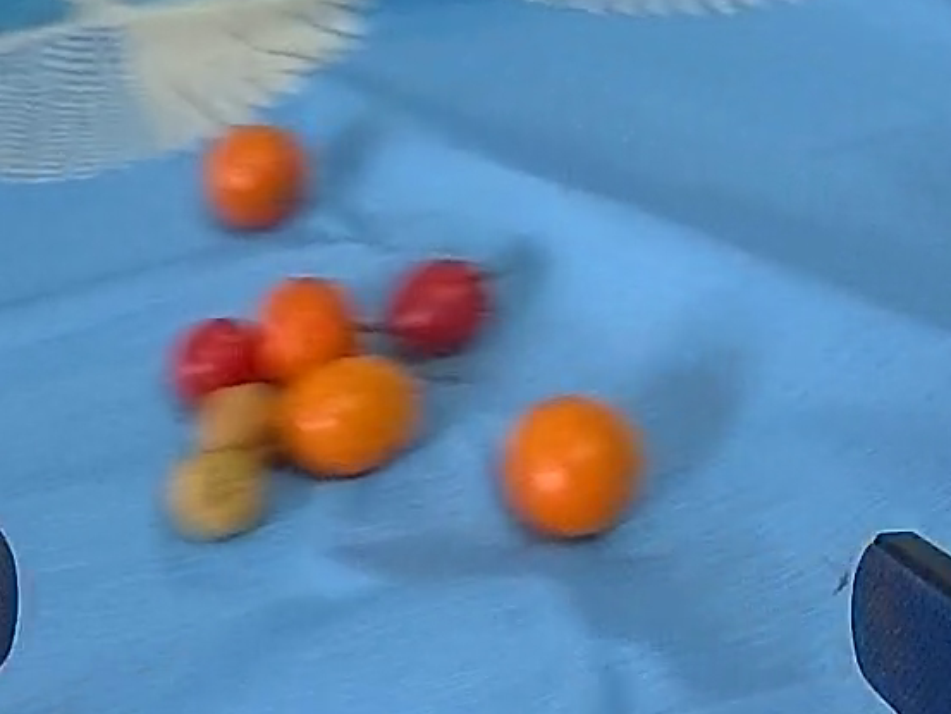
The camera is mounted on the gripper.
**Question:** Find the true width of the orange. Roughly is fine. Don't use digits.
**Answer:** Four centimetres.

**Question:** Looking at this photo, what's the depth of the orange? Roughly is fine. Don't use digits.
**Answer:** Thirty-three centimetres.

